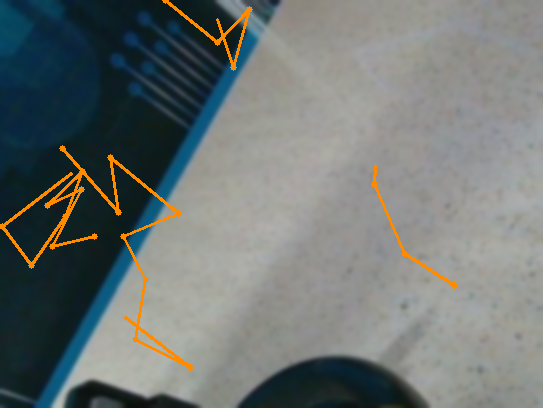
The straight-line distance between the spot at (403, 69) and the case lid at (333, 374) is 42.7 cm.
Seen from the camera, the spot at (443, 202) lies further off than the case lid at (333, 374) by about 26.2 cm.
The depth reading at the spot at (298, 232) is 47.6 cm.
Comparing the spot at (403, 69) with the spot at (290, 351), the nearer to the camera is the spot at (290, 351).
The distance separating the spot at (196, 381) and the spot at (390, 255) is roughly 20.7 cm.
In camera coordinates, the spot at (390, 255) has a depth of 37.8 cm.
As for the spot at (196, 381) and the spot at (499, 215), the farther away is the spot at (196, 381).
